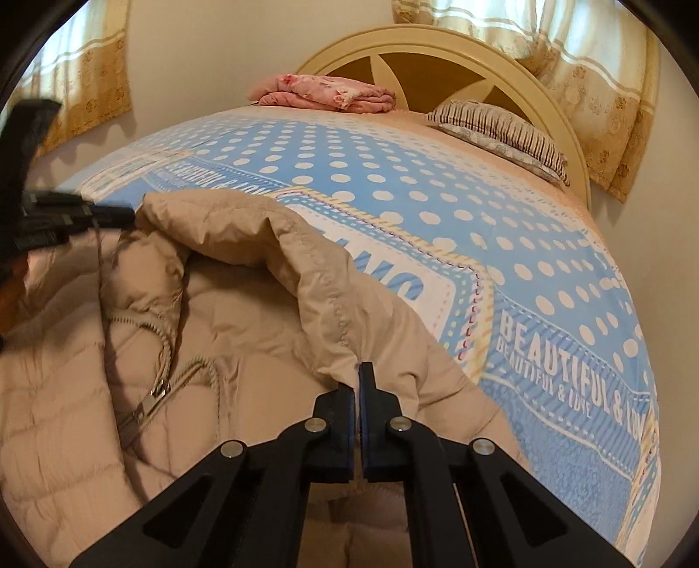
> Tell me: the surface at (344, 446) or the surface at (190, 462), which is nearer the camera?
surface at (344, 446)
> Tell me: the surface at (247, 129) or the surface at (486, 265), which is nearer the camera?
surface at (486, 265)
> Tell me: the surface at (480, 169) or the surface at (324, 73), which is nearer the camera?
surface at (480, 169)
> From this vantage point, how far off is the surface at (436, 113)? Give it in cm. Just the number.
82.2
